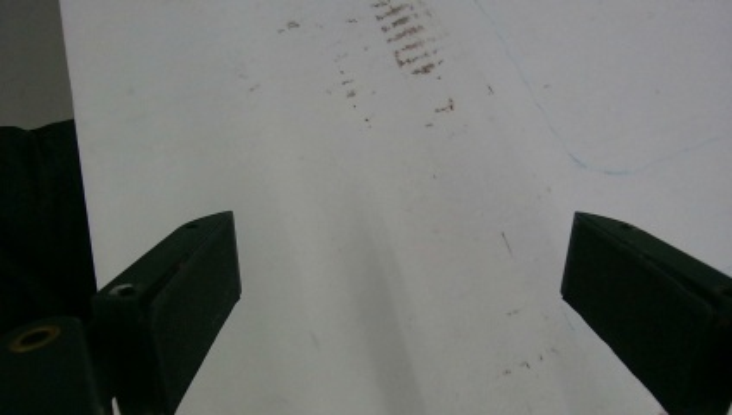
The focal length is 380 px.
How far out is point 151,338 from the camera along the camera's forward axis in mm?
62

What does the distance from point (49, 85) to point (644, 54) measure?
1.369 metres

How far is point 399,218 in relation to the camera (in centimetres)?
22.9

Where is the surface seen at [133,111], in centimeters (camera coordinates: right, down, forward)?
(-15.9, -6.5, 25.5)

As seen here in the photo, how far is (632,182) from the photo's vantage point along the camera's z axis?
9.21 inches

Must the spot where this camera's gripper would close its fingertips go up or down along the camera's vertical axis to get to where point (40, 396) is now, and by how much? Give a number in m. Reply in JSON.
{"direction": "down", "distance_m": 0.018}

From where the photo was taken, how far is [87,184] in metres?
0.239

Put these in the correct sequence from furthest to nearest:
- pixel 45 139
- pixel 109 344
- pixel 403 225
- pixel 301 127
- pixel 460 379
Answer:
pixel 45 139, pixel 301 127, pixel 403 225, pixel 460 379, pixel 109 344

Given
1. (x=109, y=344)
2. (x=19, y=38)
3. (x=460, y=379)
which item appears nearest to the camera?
(x=109, y=344)

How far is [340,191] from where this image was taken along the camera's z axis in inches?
9.26

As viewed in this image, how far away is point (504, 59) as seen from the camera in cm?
26.3

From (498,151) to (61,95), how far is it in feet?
4.146

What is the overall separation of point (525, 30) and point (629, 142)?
0.106 meters

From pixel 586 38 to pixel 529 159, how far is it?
0.358ft

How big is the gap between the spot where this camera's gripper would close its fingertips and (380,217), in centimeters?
11.7

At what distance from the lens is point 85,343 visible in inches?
2.26

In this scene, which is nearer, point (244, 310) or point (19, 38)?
point (244, 310)

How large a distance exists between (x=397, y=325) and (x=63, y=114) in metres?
1.219

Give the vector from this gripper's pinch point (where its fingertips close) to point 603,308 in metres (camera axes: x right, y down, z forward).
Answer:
(0.046, 0.017, -0.027)

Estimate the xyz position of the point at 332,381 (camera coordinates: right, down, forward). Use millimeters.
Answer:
(-18, 94, 202)

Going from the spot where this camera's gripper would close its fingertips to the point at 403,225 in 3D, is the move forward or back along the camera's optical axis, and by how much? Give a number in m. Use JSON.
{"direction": "forward", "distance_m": 0.115}

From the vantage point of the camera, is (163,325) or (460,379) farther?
(460,379)

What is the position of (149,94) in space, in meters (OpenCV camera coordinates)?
(-0.150, -0.078, 0.259)

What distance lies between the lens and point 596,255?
86mm

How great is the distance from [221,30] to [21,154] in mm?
255

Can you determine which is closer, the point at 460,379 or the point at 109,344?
the point at 109,344

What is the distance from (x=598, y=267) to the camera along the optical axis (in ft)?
0.282
